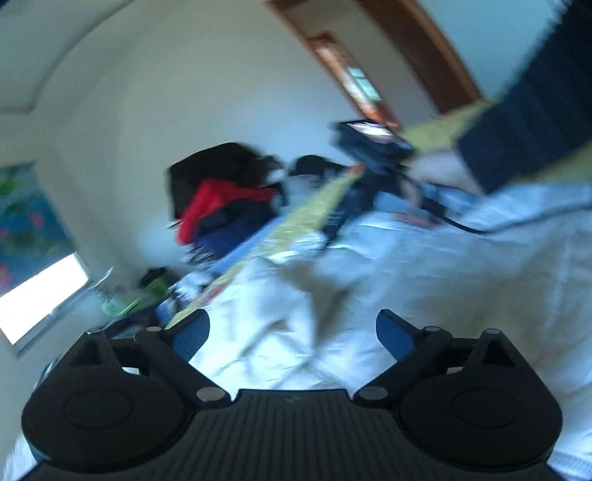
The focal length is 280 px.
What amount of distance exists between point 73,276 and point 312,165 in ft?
7.340

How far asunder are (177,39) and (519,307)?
9.343ft

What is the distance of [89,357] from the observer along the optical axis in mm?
70

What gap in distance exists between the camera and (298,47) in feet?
6.226

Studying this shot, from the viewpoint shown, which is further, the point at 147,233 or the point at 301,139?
the point at 147,233

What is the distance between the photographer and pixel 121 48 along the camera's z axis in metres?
1.836

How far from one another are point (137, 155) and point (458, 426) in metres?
2.742

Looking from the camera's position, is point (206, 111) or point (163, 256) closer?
point (206, 111)

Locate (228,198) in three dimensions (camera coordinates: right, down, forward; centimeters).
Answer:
(-38.6, -28.8, 162.1)

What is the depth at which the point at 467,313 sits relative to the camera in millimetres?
161

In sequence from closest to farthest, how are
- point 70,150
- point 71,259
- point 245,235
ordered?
point 245,235 → point 71,259 → point 70,150

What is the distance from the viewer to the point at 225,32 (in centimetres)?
183.7

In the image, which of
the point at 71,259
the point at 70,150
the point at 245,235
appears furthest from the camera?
the point at 70,150

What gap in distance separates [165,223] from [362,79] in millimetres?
2934

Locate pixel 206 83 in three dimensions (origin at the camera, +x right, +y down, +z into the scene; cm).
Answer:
(-73.2, -138.8, 198.4)

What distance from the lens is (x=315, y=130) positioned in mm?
2104

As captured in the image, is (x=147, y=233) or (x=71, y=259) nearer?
(x=71, y=259)

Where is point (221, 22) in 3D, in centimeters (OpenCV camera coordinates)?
(-63.8, -199.9, 180.1)

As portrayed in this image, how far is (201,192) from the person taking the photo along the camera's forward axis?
64.15 inches

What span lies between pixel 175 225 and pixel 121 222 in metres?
0.917

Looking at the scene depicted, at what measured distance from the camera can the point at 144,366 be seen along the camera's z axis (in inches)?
2.99

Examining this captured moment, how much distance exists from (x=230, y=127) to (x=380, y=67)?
2.215 m

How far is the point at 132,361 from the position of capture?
0.256 ft
